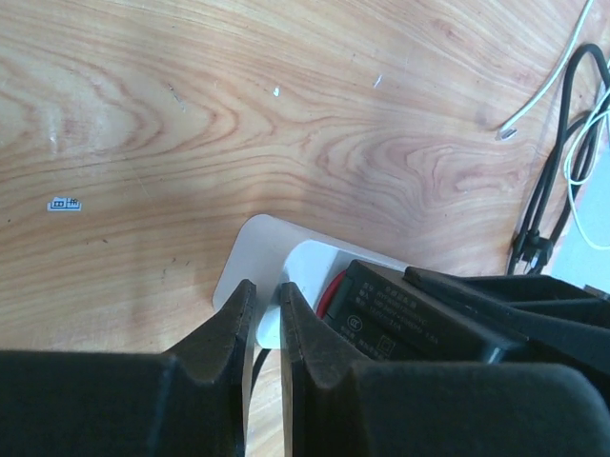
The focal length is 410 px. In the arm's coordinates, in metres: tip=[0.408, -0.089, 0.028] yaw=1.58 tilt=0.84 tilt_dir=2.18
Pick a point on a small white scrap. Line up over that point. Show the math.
Small white scrap: pixel (61, 204)
Going straight down, the gripper lands at: (239, 266)
Error right in the image ≈ -0.057 m
Error up in the image ≈ 0.039 m
Image right, in the arm's axes = (cos(yaw), sin(yaw)) = (cos(1.58), sin(1.58)) = (-0.009, 1.000)
Image up, in the arm's axes = (-sin(yaw), cos(yaw)) = (-1.000, -0.009)
Move = error right · image right + error up · image up = -0.057 · (-0.009, 1.000) + 0.039 · (-1.000, -0.009) = (-0.038, -0.057) m
Target = tip + move = (0.408, -0.089) + (-0.038, -0.057) = (0.370, -0.146) m
Length of the move = √((-0.038)² + (-0.057)²) = 0.069 m
Lined up already (within 0.02 m)? 0.069 ≥ 0.02, so no
